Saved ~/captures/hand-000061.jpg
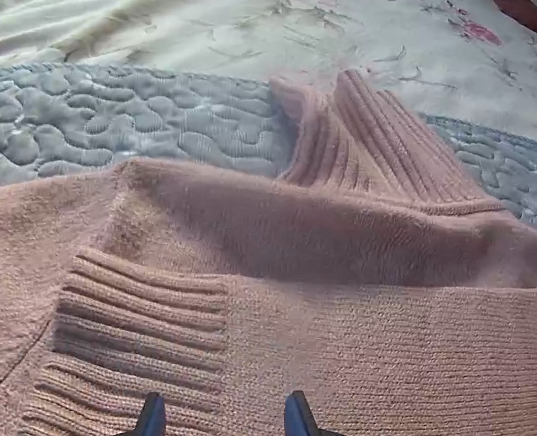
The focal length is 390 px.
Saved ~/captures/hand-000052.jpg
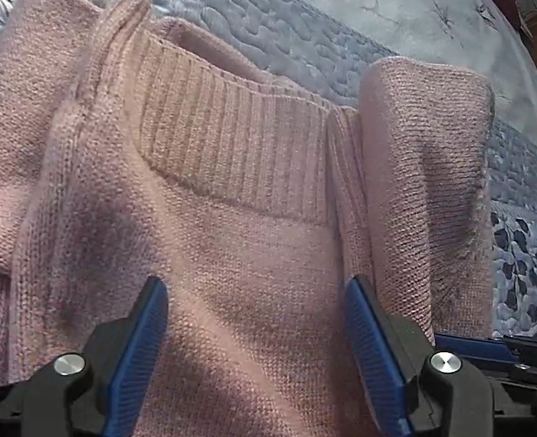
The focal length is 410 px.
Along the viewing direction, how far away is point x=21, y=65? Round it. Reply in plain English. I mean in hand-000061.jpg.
I'd say 10 in.
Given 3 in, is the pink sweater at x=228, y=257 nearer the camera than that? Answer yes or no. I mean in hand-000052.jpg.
no
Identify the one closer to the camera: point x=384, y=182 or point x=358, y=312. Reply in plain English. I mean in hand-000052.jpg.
That would be point x=358, y=312.
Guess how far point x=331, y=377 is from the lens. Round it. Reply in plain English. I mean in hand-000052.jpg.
Estimated at 8 in.
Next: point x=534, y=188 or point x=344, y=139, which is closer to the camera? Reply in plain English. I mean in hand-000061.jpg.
That's point x=344, y=139.
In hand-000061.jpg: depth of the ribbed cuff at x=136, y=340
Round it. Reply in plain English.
5 in or so.
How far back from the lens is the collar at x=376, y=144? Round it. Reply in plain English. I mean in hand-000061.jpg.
The collar at x=376, y=144 sits about 10 in away.
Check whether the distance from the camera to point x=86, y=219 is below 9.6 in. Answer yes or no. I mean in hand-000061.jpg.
yes
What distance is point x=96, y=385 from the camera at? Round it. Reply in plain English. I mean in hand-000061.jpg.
It's roughly 5 in from the lens.
